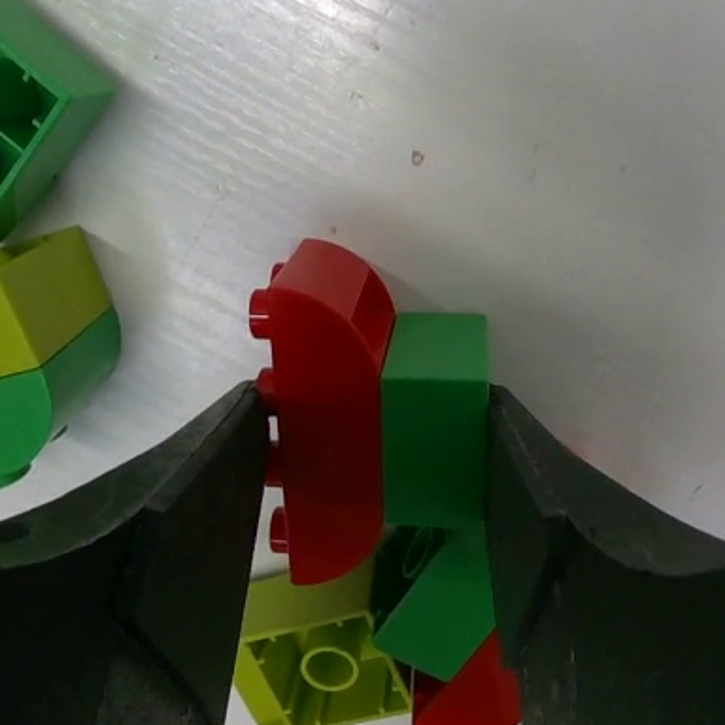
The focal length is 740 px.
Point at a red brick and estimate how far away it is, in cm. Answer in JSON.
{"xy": [331, 427], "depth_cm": 13.6}
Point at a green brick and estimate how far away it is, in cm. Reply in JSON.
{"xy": [437, 397], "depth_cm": 13.1}
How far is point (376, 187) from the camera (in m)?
0.15
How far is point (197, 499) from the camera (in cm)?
9.6
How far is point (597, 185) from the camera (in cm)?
14.6
